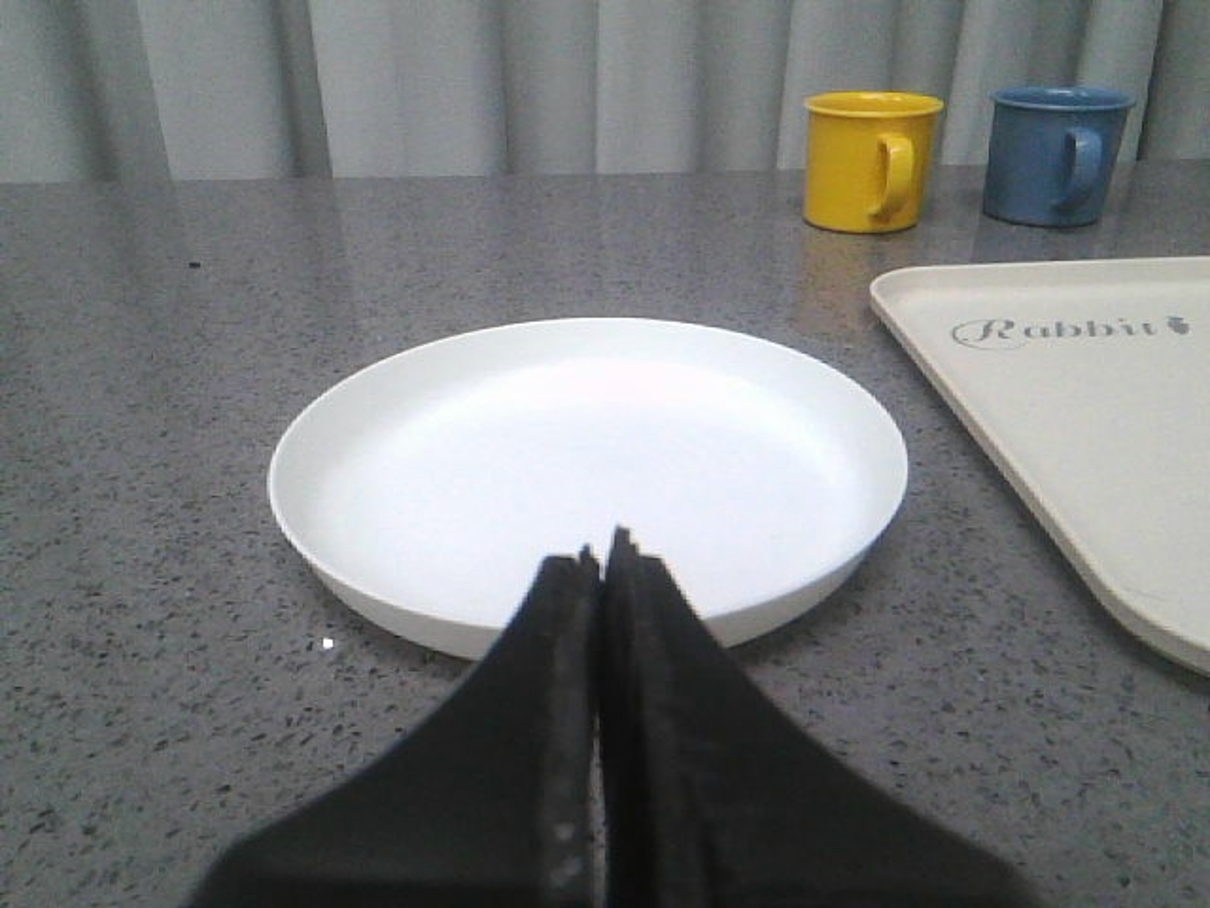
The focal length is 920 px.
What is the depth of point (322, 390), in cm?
36.7
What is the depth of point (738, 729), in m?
0.078
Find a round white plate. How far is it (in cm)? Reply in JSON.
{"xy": [585, 475], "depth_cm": 29.8}
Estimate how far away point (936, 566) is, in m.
0.251
